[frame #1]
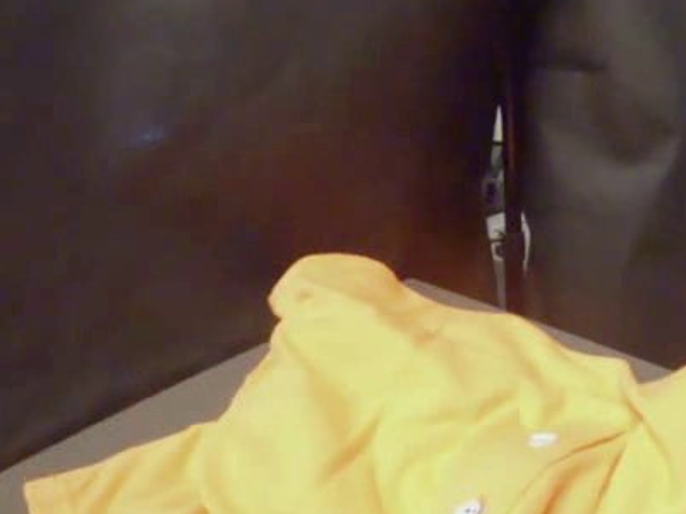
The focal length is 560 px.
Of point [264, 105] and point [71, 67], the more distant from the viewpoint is point [264, 105].
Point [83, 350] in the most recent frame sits 35 centimetres from the camera.
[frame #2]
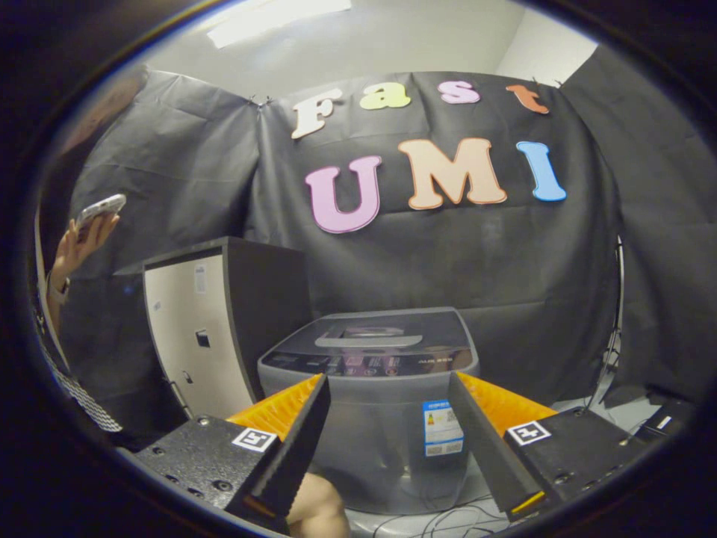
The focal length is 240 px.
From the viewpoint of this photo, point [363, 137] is 68 centimetres away.
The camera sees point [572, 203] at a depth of 51 centimetres.
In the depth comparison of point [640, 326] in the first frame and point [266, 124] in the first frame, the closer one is point [266, 124] in the first frame.
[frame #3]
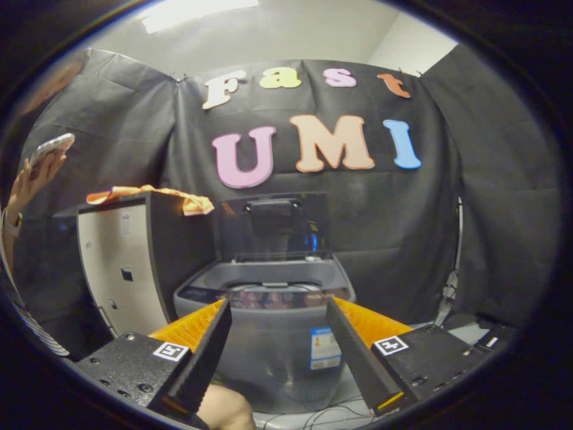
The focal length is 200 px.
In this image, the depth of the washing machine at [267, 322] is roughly 27 centimetres.
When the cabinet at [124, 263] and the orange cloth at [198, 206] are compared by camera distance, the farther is the orange cloth.
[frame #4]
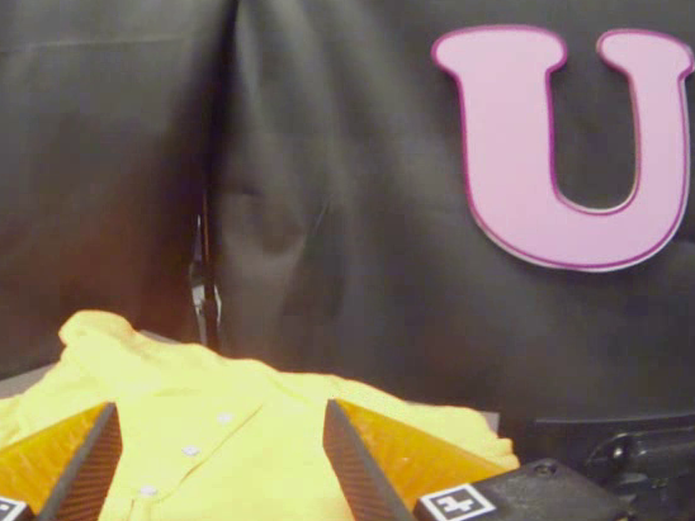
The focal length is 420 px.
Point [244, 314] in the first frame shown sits 40 centimetres from the camera.
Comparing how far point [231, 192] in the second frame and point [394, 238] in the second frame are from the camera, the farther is point [231, 192] in the second frame.
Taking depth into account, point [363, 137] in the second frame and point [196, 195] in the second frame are 59 centimetres apart.
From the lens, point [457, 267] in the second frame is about 61 centimetres away.
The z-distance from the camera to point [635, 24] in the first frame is 38 centimetres.
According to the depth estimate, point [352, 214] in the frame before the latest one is 77 centimetres from the camera.
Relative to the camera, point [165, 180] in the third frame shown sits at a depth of 84 centimetres.
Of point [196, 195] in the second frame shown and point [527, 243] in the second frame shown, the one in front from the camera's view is point [527, 243] in the second frame shown.
